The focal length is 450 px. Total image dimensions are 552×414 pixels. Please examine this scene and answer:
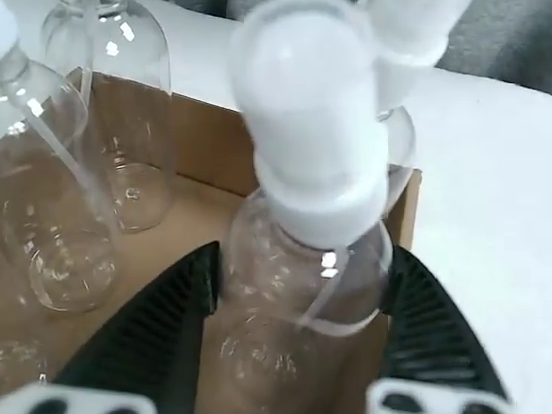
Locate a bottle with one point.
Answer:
(300, 324)

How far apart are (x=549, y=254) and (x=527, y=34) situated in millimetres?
149

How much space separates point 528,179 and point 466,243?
0.074m

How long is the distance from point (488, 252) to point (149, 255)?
169 mm

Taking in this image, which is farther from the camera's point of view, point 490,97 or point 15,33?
point 490,97

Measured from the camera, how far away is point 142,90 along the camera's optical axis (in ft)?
0.509

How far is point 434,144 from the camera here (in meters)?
0.282

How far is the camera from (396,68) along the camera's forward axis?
0.093m

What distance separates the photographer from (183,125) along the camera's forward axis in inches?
7.92

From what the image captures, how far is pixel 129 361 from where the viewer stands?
87 millimetres

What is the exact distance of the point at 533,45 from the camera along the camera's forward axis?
0.301 metres

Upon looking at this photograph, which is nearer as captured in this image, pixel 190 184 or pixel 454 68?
pixel 190 184

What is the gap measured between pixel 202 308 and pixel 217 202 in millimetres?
113

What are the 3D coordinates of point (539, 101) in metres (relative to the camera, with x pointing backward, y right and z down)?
(-0.327, 0.189, -0.076)

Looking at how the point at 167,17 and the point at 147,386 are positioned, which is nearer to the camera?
the point at 147,386

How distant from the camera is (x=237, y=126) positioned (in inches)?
7.64

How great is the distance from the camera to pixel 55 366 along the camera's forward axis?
0.164m

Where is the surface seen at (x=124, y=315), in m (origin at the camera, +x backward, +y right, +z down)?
(-0.100, -0.034, 0.024)
